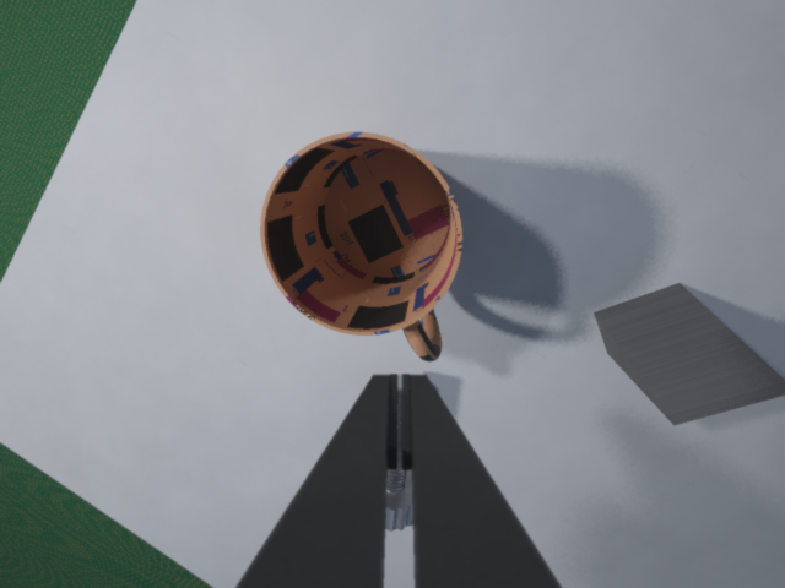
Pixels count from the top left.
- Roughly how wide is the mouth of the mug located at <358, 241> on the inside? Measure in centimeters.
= 8.3
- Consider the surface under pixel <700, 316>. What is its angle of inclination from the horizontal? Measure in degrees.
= 68
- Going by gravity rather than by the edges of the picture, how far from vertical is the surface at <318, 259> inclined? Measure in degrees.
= 1
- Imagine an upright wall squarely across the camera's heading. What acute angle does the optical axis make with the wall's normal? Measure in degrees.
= 71
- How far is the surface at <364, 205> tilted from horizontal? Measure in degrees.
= 0
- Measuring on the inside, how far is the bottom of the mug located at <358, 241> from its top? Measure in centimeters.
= 9.4
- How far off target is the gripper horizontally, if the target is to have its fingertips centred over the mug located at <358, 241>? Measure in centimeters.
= 3.5
